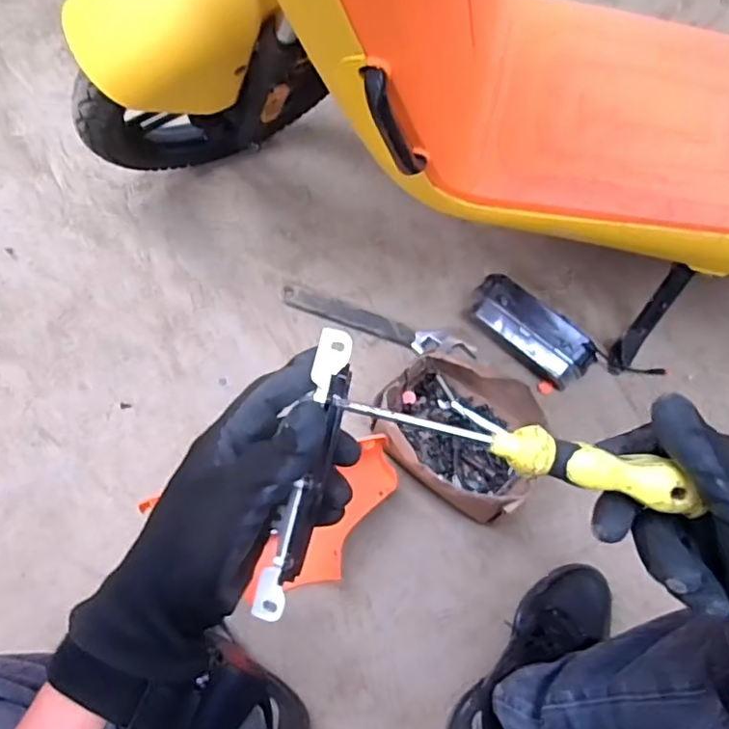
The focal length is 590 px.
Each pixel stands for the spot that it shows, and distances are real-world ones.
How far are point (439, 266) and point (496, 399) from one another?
0.789 feet

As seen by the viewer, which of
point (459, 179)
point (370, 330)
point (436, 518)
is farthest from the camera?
point (370, 330)

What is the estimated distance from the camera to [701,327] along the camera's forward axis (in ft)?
2.903

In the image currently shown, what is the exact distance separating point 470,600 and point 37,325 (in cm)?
70.6

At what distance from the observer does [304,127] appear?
3.179 feet

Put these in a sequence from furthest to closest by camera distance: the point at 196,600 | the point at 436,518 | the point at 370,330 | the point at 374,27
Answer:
the point at 370,330, the point at 436,518, the point at 374,27, the point at 196,600

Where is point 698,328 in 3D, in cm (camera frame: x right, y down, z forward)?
(49.4, -5.3, 88.3)

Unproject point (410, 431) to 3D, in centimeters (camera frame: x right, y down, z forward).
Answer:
(6.3, 9.3, 81.2)

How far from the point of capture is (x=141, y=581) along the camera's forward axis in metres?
0.272

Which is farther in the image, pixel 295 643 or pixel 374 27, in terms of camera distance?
pixel 295 643

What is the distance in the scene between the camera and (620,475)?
0.309 metres

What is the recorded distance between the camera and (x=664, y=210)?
654mm

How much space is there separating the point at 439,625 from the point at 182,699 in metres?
0.502

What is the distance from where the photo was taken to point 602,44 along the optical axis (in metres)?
0.689

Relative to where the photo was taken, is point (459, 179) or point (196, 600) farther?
point (459, 179)

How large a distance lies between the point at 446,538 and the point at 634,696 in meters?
0.310

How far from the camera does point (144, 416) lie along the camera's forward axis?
2.600 feet

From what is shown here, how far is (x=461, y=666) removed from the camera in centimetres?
70.9

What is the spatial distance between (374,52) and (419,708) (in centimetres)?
69.5

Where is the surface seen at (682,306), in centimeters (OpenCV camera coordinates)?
(46.9, -8.6, 88.2)

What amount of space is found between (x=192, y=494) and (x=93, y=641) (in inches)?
3.06

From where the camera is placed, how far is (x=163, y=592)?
27.1 centimetres
